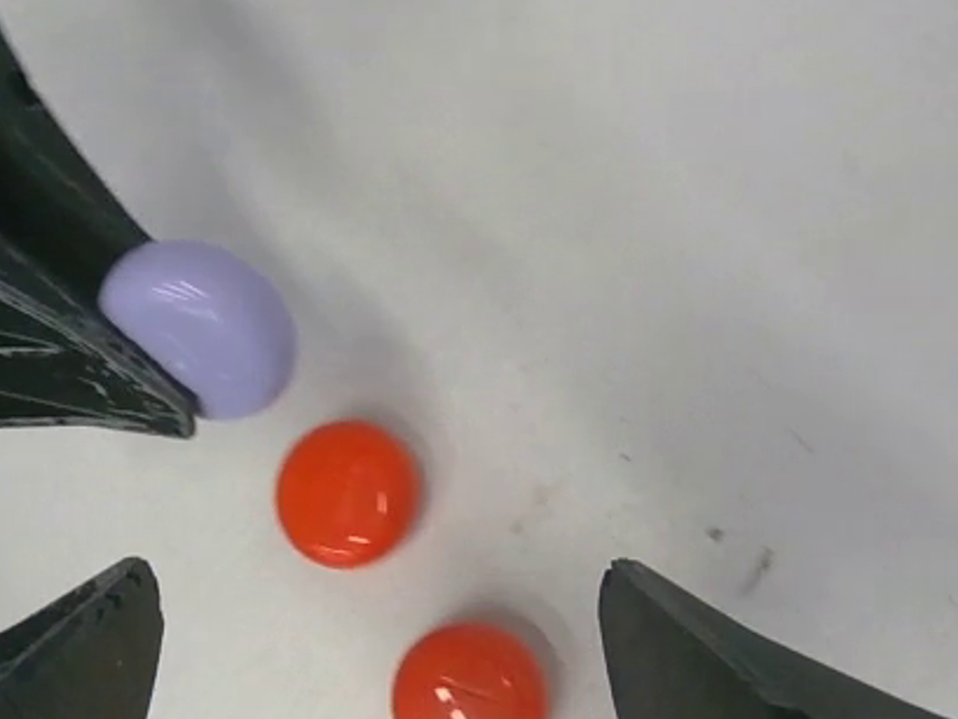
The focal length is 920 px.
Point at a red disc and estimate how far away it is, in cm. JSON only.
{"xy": [471, 687], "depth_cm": 27.5}
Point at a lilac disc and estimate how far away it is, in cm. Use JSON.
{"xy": [211, 322], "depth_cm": 21.2}
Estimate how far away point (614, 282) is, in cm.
29.0
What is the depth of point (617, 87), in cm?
29.4
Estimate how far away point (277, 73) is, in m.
0.339
